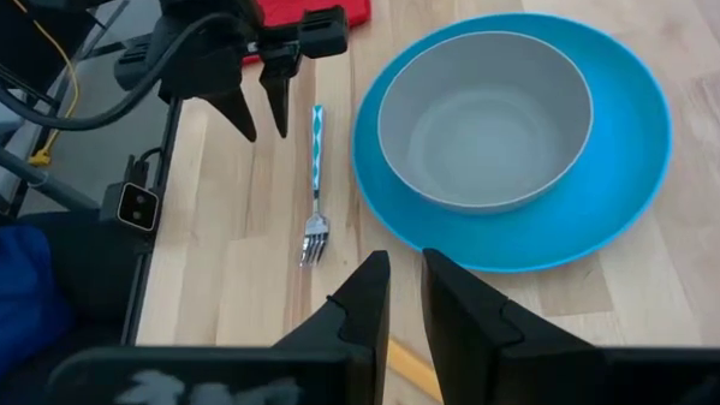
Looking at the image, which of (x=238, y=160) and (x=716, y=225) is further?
(x=238, y=160)

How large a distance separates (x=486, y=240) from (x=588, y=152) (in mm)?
114

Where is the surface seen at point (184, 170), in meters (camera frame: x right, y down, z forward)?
(-0.202, -0.037, 0.449)

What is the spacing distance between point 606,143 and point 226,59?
11.58 inches

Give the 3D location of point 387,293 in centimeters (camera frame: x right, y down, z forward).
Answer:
(0.6, 1.9, 8.2)

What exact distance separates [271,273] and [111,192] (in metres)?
0.189

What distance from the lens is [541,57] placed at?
0.308m

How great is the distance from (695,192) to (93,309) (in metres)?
0.905

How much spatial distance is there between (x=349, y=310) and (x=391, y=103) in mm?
281

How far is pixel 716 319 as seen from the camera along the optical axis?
0.255 meters

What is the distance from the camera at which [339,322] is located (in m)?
0.065

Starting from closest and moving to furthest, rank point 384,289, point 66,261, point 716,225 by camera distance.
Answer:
point 384,289, point 716,225, point 66,261

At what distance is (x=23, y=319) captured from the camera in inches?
26.40

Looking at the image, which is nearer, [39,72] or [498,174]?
[498,174]

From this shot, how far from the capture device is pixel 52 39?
2.081m

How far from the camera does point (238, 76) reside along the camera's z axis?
0.832 feet

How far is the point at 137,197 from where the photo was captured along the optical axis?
405 millimetres

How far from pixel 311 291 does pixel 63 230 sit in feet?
2.304

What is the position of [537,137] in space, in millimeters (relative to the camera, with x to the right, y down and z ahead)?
(152, -55, 327)

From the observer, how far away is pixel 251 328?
344 mm

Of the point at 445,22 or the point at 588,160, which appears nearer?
the point at 588,160

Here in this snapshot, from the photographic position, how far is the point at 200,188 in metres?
0.430

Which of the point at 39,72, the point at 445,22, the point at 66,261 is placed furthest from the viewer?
the point at 39,72
